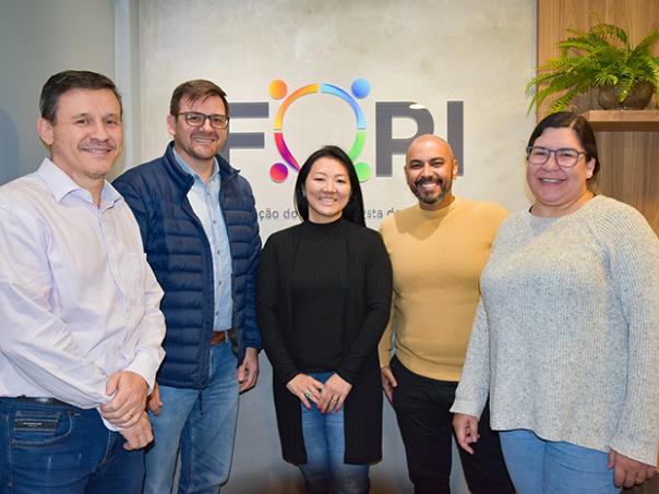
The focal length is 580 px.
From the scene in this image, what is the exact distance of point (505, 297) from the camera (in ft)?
5.90

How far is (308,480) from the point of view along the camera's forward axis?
252cm

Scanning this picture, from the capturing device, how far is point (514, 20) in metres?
3.24

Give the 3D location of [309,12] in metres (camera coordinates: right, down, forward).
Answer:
(-0.11, -1.33, 3.27)

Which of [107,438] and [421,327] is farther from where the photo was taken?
[421,327]

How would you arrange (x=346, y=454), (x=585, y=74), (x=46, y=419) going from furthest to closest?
(x=585, y=74)
(x=346, y=454)
(x=46, y=419)

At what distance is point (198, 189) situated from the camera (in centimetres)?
237

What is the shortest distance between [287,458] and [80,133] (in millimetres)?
1538

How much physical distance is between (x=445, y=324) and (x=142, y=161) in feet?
6.53

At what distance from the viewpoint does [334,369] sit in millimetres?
2363

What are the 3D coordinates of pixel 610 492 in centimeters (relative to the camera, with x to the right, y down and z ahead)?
(82, 72, 168)

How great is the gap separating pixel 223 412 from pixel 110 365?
890 millimetres

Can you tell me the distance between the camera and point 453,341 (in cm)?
237

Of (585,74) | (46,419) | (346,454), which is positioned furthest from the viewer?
(585,74)

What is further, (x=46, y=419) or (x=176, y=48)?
(x=176, y=48)

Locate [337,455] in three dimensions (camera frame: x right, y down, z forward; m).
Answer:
(0.03, 0.87, 2.41)

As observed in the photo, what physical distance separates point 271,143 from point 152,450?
1.77 metres

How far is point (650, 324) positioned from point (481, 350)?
590 millimetres

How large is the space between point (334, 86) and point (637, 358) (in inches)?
88.5

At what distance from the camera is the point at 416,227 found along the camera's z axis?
2.54 meters

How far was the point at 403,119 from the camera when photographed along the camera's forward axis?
327 centimetres

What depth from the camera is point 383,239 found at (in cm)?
261

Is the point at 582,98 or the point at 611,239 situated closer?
the point at 611,239
